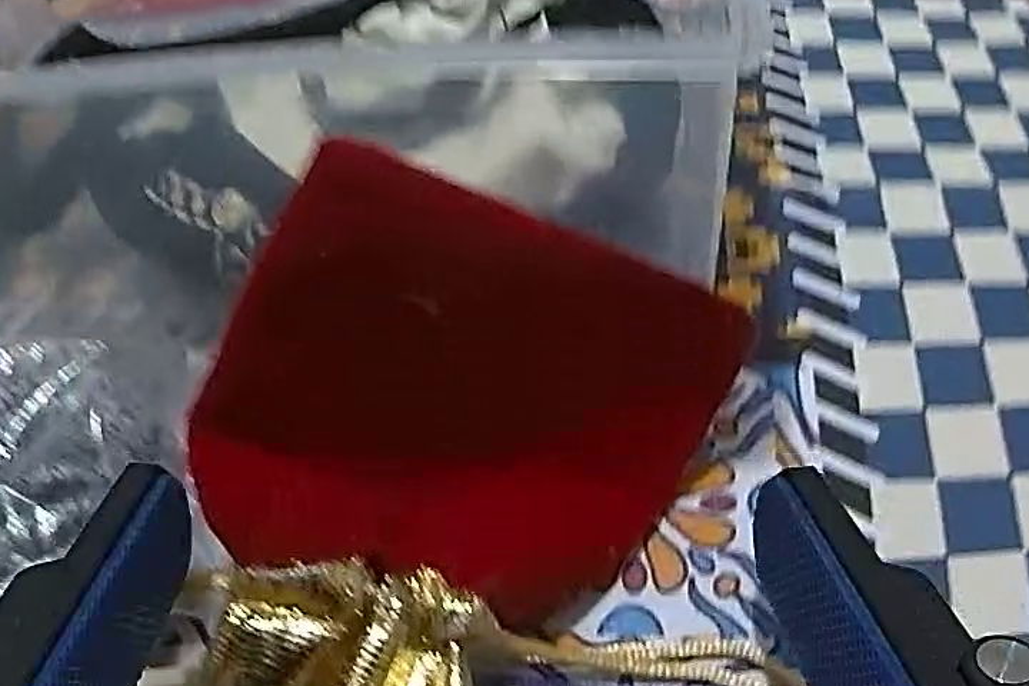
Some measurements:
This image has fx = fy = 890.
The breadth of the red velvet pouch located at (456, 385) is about 5.3cm.
